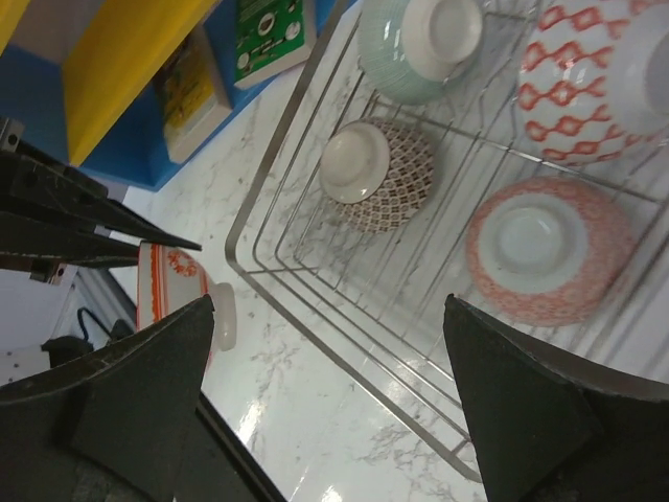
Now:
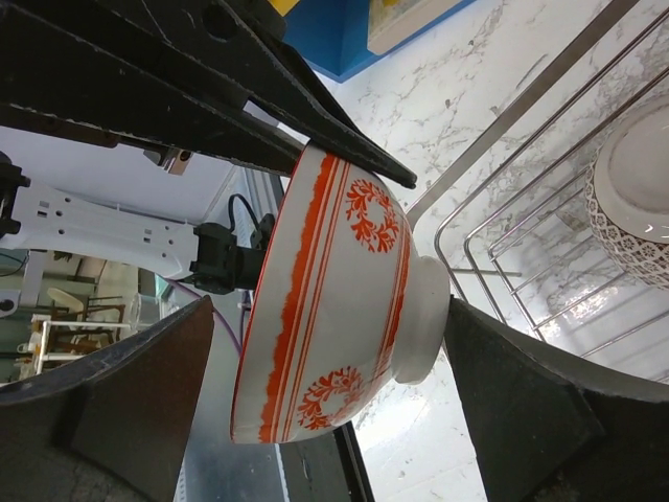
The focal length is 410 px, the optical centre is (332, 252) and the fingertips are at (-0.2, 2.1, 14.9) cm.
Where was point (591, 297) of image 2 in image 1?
[360, 261]
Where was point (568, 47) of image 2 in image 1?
[283, 114]
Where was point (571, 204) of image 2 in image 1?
[329, 211]
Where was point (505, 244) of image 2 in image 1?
[303, 250]
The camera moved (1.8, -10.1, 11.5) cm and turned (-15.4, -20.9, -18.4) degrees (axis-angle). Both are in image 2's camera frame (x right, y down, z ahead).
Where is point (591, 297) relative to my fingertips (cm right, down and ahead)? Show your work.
Same point in image 1: (360, 261)
Lens distortion: small
With the camera's turn undone = (360, 261) rotated by (15.4, 20.9, 18.4) degrees = (537, 181)
Shift in y = 181 - 297 = -116 px
Pixels from centre = 181 - 252 = -71 px
Depth = (focal length * move down - pixels from centre * move ahead) / shift = (410 * (-10.1) - (-71) * 11.5) / (-116) = (-4141 - (-816.5)) / (-116) = -3324.5 / (-116) = 28.7 cm
Right of the camera = (x - centre x) * depth / focal length = (591 - 332) * 28.7 / 410 = 18.1 cm
Down from the camera = (y - centre y) * depth / focal length = (297 - 252) * 28.7 / 410 = 3.1 cm
Offset = (right, down, depth) - fingertips = (18.1, 3.1, 28.7) - (-0.2, 2.1, 14.9) = (18.3, 1.0, 13.8) cm
Would the fingertips close on that exact spot? no
